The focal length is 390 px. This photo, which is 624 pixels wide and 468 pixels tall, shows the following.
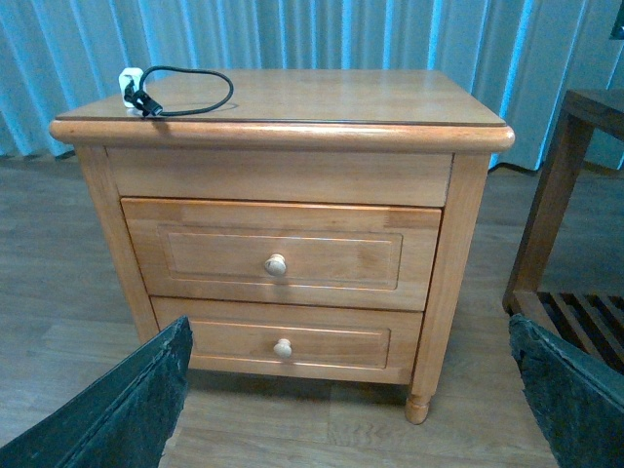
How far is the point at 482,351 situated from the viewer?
776 mm

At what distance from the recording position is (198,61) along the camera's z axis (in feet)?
5.393

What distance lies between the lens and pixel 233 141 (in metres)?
0.393

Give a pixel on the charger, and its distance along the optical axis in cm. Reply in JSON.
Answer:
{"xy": [133, 84], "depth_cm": 40.6}

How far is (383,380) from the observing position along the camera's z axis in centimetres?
58.7

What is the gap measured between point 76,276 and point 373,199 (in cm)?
93.6

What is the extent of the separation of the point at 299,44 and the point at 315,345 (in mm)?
1416

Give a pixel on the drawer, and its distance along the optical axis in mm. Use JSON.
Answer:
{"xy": [214, 254], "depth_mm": 490}

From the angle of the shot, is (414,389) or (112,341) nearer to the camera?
(414,389)

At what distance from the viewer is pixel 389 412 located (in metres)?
0.657

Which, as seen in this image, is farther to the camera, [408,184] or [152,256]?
[152,256]

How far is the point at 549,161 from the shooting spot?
28.75 inches

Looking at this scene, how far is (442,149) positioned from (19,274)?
3.769ft

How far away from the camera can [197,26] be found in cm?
156.9

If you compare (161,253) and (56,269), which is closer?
(161,253)

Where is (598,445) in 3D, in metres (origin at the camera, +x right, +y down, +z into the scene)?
(0.053, 0.038, 0.071)

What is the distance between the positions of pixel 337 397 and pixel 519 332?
25.37 inches

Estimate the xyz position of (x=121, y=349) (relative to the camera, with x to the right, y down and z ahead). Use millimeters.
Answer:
(-395, 229, 796)

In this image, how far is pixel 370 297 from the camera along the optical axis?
1.637ft
